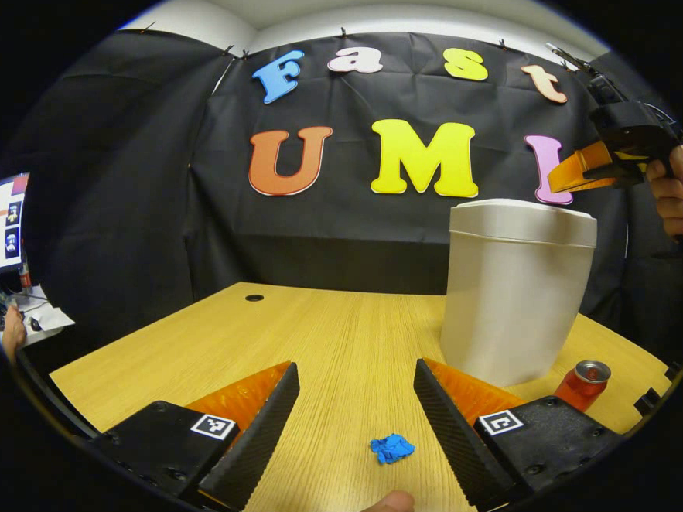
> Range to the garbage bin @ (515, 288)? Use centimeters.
22.8cm
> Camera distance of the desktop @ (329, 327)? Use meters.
0.473m
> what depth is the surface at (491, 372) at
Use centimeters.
24.6cm
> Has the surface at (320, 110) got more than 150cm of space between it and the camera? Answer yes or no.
No
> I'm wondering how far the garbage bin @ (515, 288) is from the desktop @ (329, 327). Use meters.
0.352m
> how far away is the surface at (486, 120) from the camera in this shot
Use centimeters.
62.4cm
